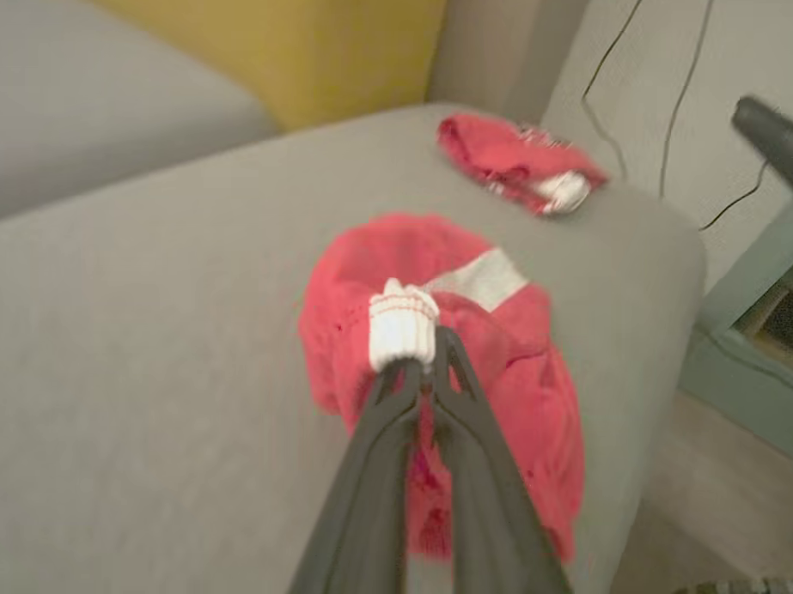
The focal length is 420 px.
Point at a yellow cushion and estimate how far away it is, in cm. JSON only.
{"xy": [318, 39], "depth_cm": 60.7}
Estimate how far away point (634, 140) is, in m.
0.896
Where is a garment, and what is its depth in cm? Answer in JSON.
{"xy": [532, 167], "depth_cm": 46.1}
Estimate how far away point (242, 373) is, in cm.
23.7
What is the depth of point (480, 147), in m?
0.485
